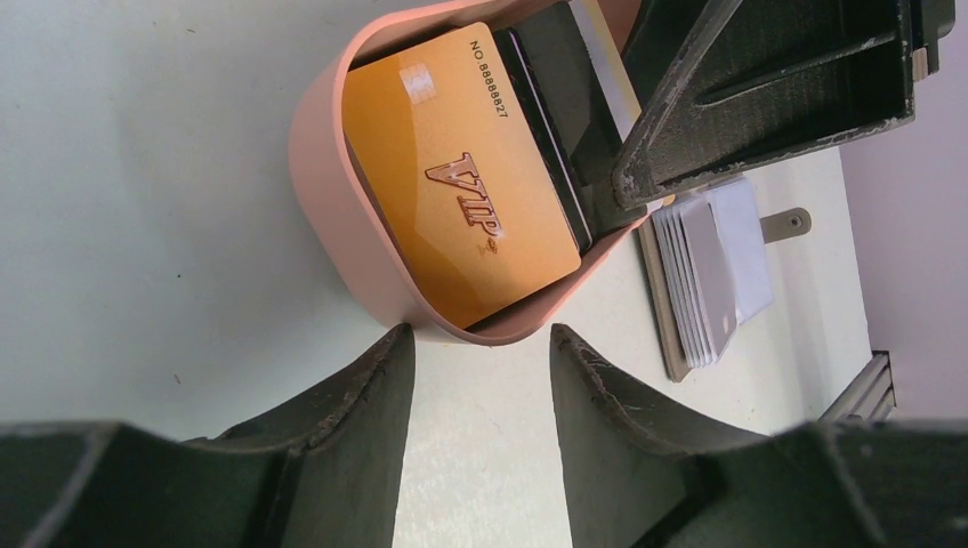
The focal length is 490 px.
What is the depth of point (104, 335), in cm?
12.0
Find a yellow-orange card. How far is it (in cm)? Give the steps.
Position in the image: (438, 134)
Edges: (404, 50), (509, 304)
Span in pixels = √((509 − 404)² + (304 − 50)²) = 275 px
Real span ≈ 8.5 cm
Depth = focal length × real span ÷ span in pixels = 490 × 8.5 ÷ 275 = 15.1 cm
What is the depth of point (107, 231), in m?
0.122
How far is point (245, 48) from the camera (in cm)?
14.9
